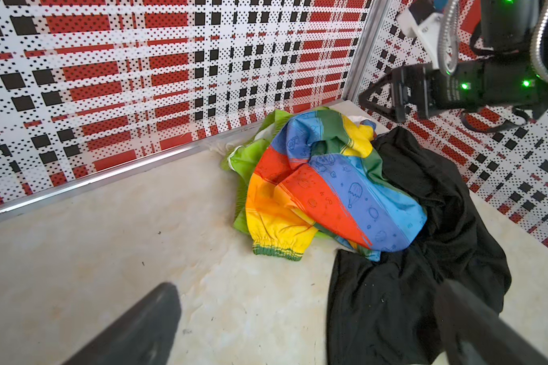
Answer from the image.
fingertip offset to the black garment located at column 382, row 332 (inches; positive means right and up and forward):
[+4, -12, +7]
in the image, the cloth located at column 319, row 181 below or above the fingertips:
above
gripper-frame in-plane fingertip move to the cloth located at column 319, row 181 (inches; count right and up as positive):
[+1, -6]
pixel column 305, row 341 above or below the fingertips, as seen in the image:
below
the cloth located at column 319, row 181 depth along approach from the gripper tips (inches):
11
